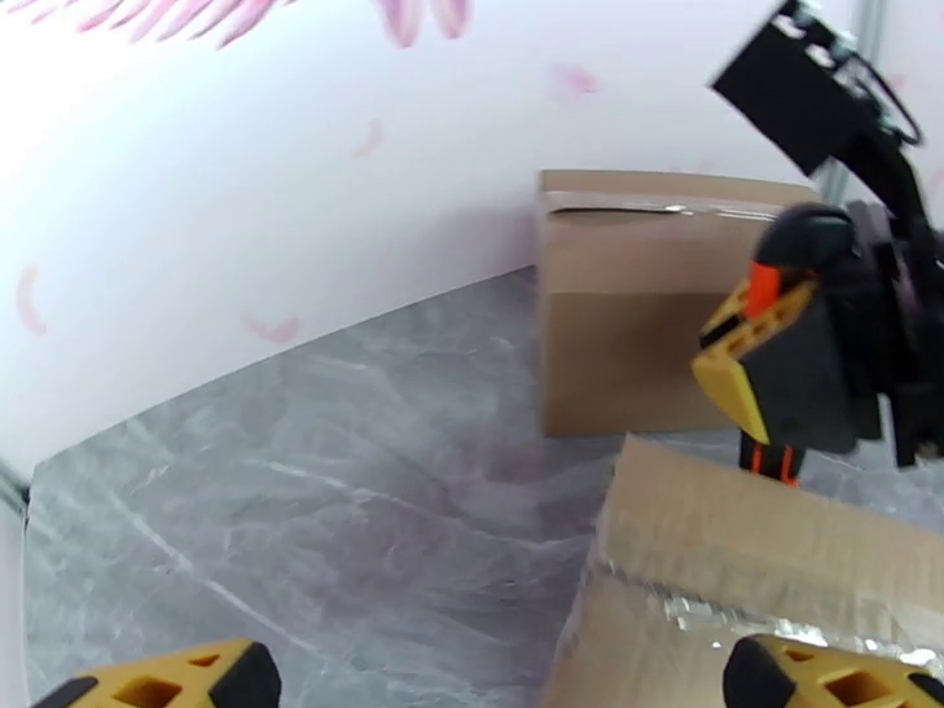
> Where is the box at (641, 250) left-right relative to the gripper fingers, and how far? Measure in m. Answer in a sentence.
The sideways correction needed to align the end effector with the box at (641, 250) is 0.082m right.
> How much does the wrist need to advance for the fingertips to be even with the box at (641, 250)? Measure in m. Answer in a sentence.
Depth-wise, along the approach, the box at (641, 250) lies in front of the fingers by 0.270m.
